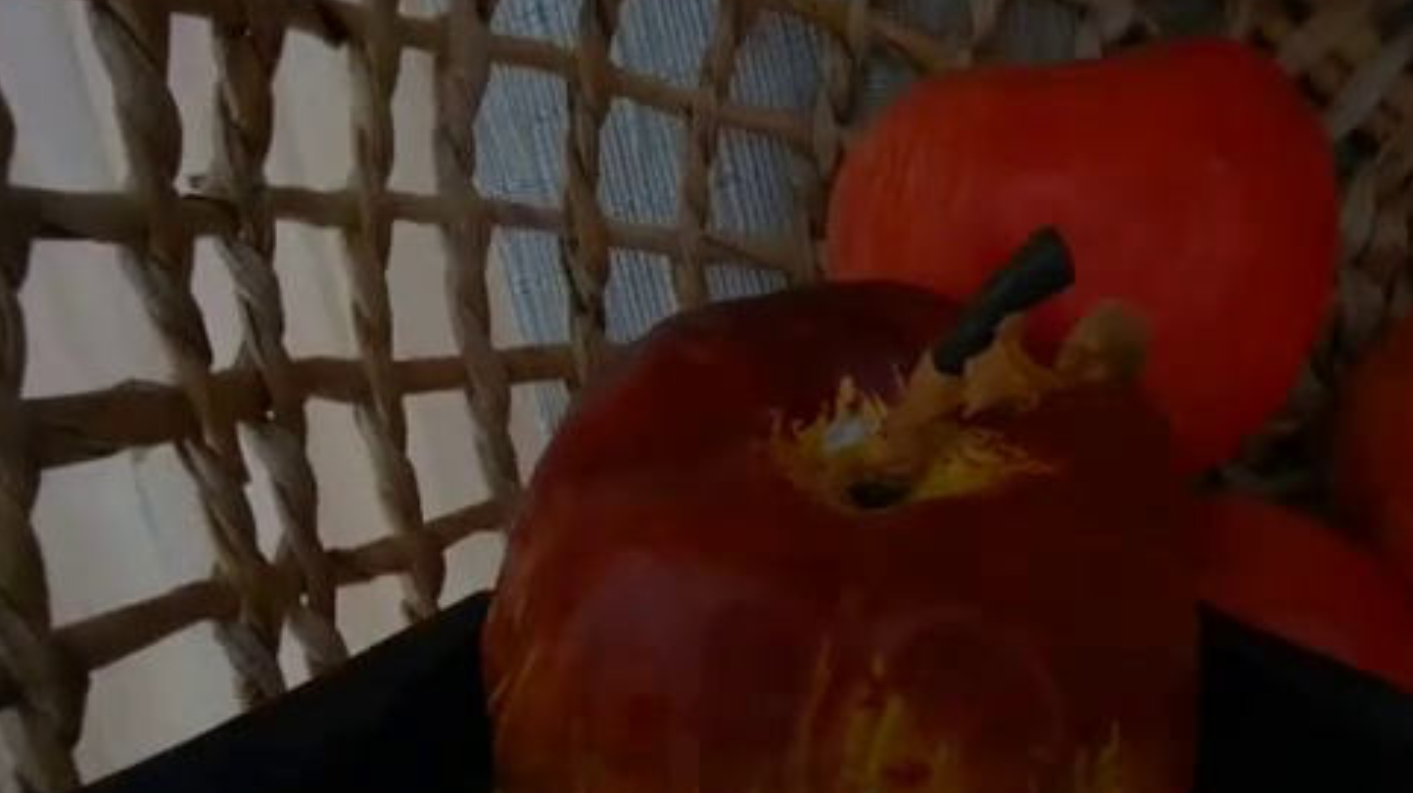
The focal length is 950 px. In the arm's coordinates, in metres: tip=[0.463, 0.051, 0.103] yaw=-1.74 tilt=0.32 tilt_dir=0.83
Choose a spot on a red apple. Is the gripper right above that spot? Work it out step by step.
Red apple: pixel (847, 688)
Where the gripper would land: (841, 644)
Gap right in the picture ≈ 0.006 m
Gap up in the picture ≈ 0.006 m (as if seen from straight overhead; perspective puts the point's pixel below the landing spot)
Picture right, in the arm's axes = (cos(yaw), sin(yaw)) = (cos(-1.74), sin(-1.74)) = (-0.168, -0.986)
Picture up, in the arm's axes = (-sin(yaw), cos(yaw)) = (0.986, -0.168)
Move = gap right × picture right + gap up × picture up = 0.006 × (-0.168, -0.986) + 0.006 × (0.986, -0.168) = (0.005, -0.007) m
Target = tip + move = (0.463, 0.051) + (0.005, -0.007) = (0.468, 0.044) m
Length of the move = √(0.005² + (-0.007)²) = 0.009 m
Lined up (within 0.02 m)? 0.009 < 0.02, so yes
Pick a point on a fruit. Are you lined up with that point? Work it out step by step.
Fruit: pixel (1147, 148)
Where the gripper would land: (841, 644)
Gap right in the picture ≈ 0.034 m
Gap up in the picture ≈ 0.060 m
Picture right, in the arm's axes = (cos(yaw), sin(yaw)) = (cos(-1.74), sin(-1.74)) = (-0.168, -0.986)
Picture up, in the arm's axes = (-sin(yaw), cos(yaw)) = (0.986, -0.168)
Move = gap right × picture right + gap up × picture up = 0.034 × (-0.168, -0.986) + 0.060 × (0.986, -0.168) = (0.053, -0.044) m
Target = tip + move = (0.463, 0.051) + (0.053, -0.044) = (0.516, 0.007) m
Length of the move = √(0.053² + (-0.044)²) = 0.069 m
Lined up (within 0.02 m)? 0.069 ≥ 0.02, so no
